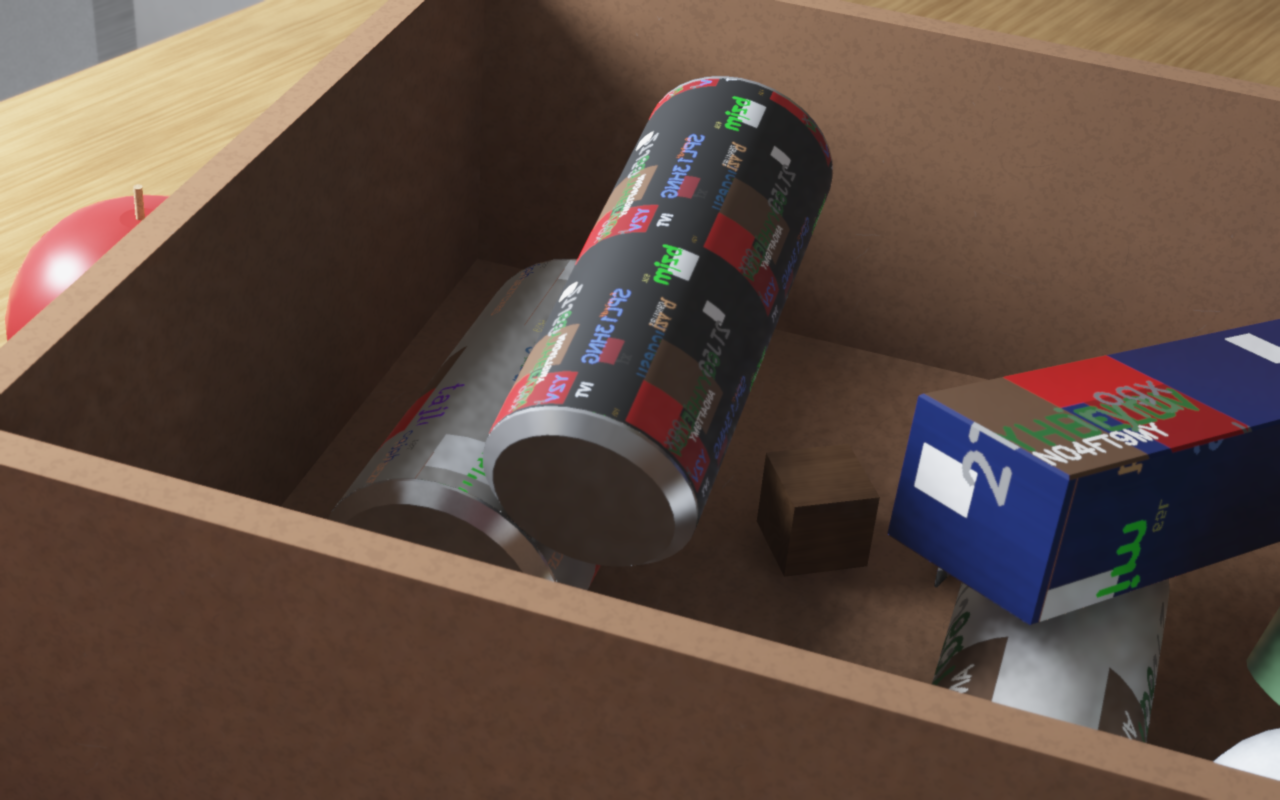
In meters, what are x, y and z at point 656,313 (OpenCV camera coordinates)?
(0.004, -0.020, 0.456)

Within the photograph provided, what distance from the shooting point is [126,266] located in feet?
1.462

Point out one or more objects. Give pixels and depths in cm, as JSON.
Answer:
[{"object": "can", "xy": [662, 326], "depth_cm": 45.4}]

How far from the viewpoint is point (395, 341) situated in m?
0.623

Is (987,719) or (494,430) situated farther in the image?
(494,430)

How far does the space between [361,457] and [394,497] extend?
0.115 m

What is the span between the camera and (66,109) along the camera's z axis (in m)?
0.757

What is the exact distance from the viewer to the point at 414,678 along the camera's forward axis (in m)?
0.379

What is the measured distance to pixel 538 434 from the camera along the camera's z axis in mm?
438

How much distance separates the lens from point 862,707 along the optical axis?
0.347 meters

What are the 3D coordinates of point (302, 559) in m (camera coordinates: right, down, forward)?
(-0.064, 0.030, 0.371)

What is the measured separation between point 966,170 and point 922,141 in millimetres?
16

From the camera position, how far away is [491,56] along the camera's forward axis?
0.637m

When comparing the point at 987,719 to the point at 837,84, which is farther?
the point at 837,84

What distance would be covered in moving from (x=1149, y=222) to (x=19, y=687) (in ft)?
1.178

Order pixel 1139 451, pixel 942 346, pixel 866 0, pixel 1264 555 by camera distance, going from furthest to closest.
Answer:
pixel 866 0
pixel 942 346
pixel 1264 555
pixel 1139 451

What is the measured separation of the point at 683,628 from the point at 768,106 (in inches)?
7.62

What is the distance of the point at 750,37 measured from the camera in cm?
60.5
